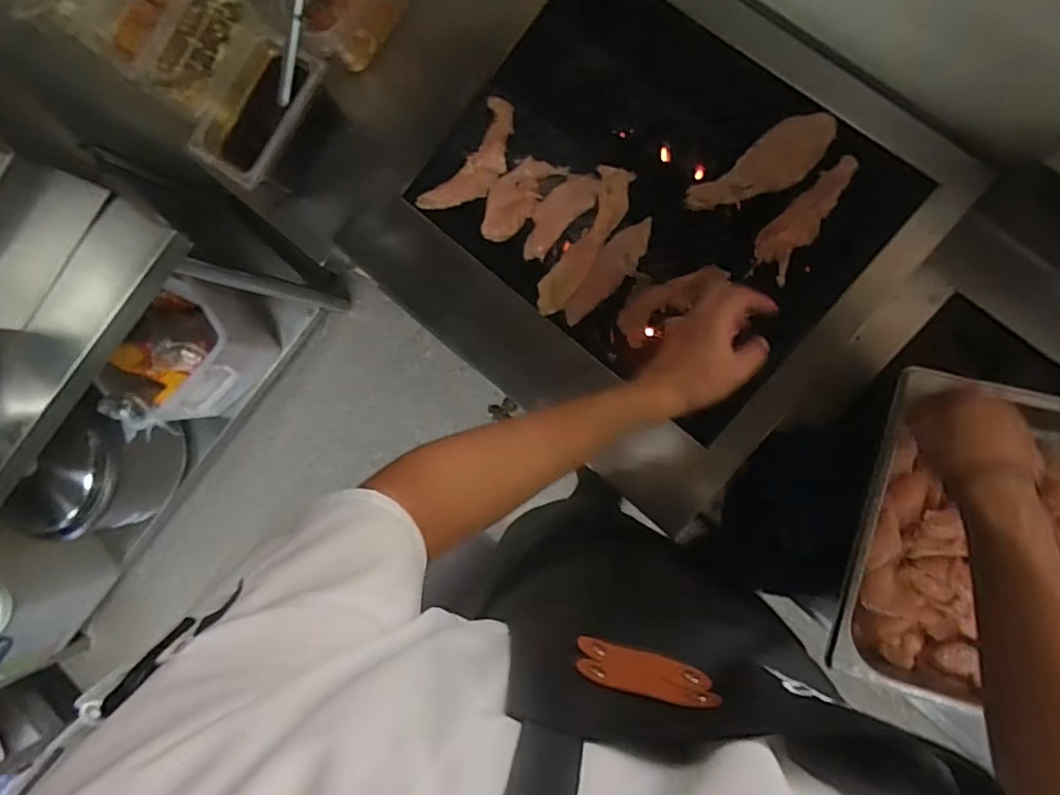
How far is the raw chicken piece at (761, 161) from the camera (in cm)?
62.8
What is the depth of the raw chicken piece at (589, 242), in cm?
66.2
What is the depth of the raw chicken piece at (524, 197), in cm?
67.9
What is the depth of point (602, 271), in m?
0.650
